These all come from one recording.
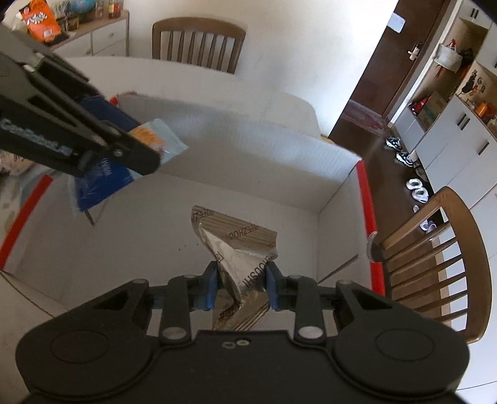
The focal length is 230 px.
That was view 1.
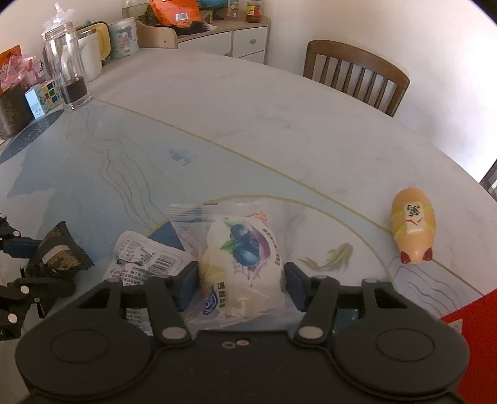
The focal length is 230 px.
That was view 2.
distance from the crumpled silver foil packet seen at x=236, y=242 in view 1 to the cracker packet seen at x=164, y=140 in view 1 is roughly 3.5 inches
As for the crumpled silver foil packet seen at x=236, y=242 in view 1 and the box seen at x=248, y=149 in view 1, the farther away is the box.
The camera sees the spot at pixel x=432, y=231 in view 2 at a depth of 6.3 inches.
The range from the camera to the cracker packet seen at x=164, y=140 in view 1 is 6.1 inches.
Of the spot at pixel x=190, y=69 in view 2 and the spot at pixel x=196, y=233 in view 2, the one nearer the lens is the spot at pixel x=196, y=233 in view 2.
